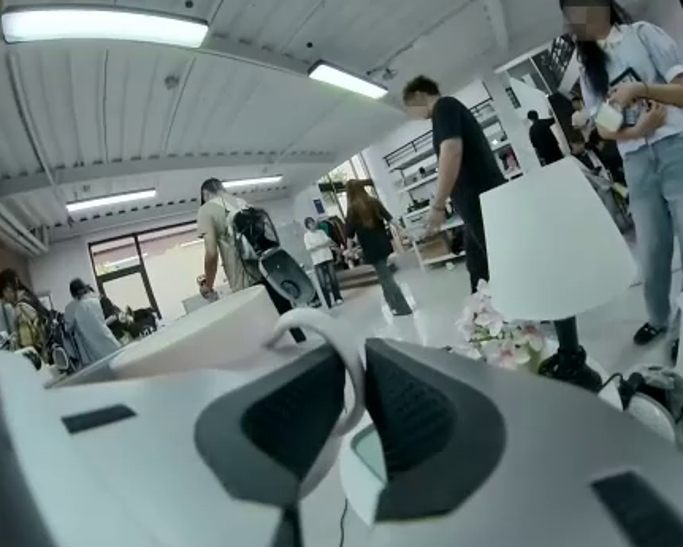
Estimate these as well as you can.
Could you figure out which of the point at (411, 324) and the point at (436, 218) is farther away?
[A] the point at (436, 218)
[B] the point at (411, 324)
[B] the point at (411, 324)
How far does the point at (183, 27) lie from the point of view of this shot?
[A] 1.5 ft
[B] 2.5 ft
[B] 2.5 ft
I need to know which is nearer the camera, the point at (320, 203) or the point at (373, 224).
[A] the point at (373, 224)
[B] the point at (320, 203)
[A] the point at (373, 224)
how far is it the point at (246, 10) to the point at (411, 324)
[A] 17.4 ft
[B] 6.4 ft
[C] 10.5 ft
[C] 10.5 ft
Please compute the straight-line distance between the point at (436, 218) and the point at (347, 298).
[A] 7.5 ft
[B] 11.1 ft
[B] 11.1 ft
